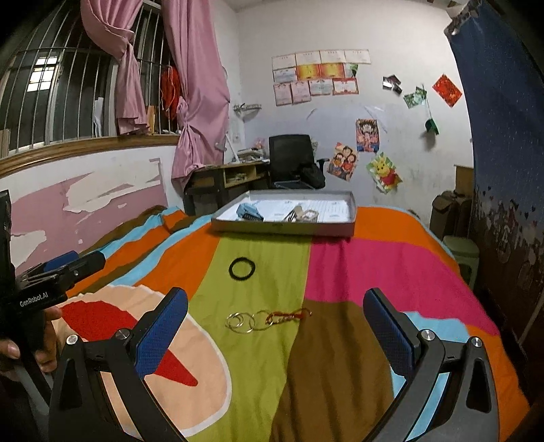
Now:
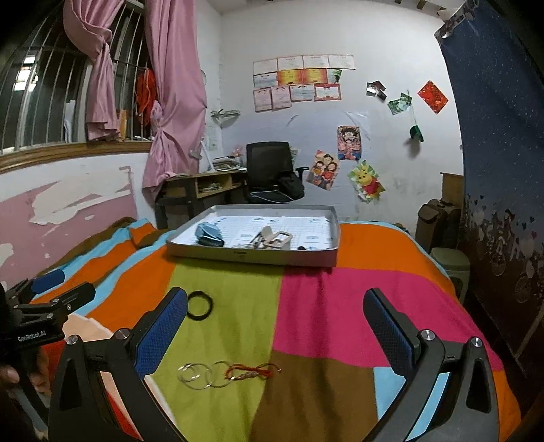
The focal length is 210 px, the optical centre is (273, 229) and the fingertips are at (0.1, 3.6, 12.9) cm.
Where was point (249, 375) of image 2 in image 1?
[286, 319]
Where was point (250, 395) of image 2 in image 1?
[286, 334]
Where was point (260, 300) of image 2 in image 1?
[293, 263]
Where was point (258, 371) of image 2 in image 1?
[293, 315]
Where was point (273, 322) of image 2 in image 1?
[304, 278]
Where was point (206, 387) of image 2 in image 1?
[250, 331]
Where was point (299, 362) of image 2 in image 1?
[325, 307]
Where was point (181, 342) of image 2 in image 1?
[227, 299]
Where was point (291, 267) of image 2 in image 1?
[318, 237]
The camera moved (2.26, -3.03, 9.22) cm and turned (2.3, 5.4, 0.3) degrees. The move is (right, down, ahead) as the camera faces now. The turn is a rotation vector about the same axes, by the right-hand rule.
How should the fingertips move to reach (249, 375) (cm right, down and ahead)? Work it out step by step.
Same point in image 1: (286, 319)
Lens distortion: too large to triangulate
Depth ≈ 22.5 cm
Right of the camera ≈ -3.1 cm
Down from the camera ≈ 19.2 cm
Offset = (right, down, depth) − fingertips = (-3.1, 19.2, 22.5) − (0.1, 3.6, 12.9) = (-3.2, 15.6, 9.6) cm
Between the fingers? no
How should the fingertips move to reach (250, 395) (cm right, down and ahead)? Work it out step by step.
Same point in image 1: (286, 334)
Lens distortion: too large to triangulate
Depth ≈ 19.7 cm
Right of the camera ≈ -2.9 cm
Down from the camera ≈ 20.6 cm
Offset = (right, down, depth) − fingertips = (-2.9, 20.6, 19.7) − (0.1, 3.6, 12.9) = (-3.0, 17.0, 6.8) cm
Between the fingers? no
